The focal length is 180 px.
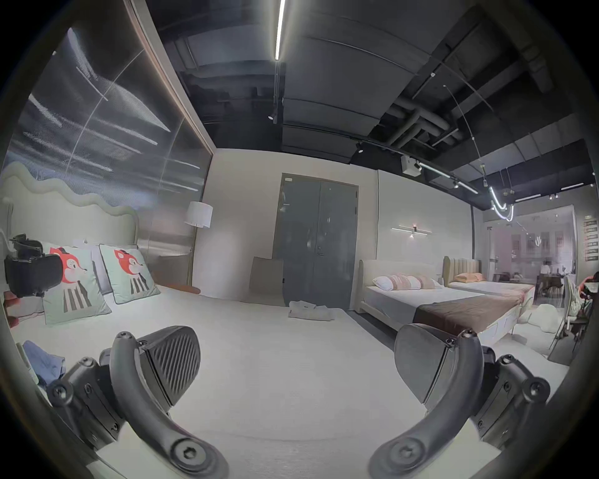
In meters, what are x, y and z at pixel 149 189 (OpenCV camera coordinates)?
(-1.615, -0.547, 1.412)

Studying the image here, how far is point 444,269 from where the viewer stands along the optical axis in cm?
323.1

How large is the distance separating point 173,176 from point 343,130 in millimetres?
2479

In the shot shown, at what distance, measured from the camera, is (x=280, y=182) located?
3.01 meters

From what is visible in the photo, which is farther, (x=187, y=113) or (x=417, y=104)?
(x=417, y=104)

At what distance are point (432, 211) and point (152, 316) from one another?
4.81m

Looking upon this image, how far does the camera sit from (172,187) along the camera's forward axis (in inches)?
73.62

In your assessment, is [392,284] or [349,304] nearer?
[392,284]

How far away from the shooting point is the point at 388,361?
57.3cm

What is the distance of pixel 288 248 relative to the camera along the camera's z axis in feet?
9.66

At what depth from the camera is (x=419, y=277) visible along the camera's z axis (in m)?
2.69

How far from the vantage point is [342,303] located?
9.818ft

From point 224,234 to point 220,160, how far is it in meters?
1.43

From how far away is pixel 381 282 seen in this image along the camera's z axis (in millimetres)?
2595

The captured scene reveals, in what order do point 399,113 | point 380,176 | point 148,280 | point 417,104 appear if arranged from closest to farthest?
1. point 148,280
2. point 417,104
3. point 399,113
4. point 380,176

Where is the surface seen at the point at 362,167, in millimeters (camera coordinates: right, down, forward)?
(1268, -1471, 3229)

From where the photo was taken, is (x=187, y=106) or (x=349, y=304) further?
(x=349, y=304)

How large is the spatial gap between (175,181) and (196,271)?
58.83 inches

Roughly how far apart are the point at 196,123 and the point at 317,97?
1762 millimetres

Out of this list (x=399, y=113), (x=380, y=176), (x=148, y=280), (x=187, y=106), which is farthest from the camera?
(x=380, y=176)

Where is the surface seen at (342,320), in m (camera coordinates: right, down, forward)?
(0.291, 0.541, 1.106)

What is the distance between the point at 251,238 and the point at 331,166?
1966 millimetres

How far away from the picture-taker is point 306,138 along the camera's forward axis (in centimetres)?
261.7
